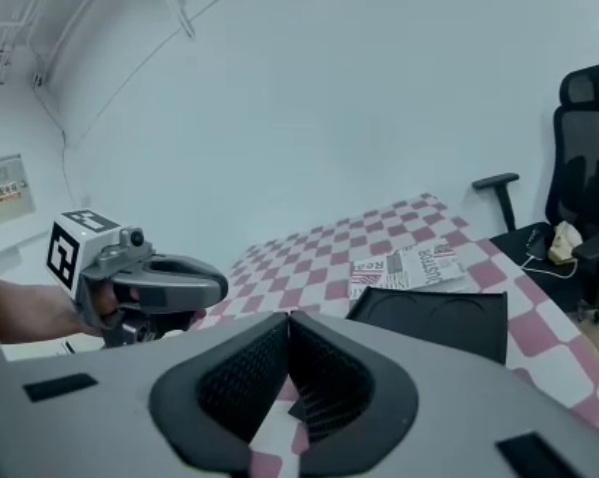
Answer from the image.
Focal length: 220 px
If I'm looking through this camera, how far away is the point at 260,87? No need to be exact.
about 89 cm
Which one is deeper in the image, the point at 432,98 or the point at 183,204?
the point at 183,204
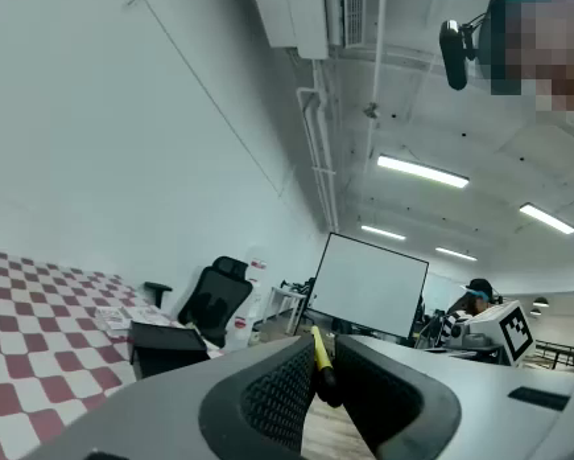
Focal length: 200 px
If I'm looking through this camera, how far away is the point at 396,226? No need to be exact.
about 470 cm
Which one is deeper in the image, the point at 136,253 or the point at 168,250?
the point at 168,250
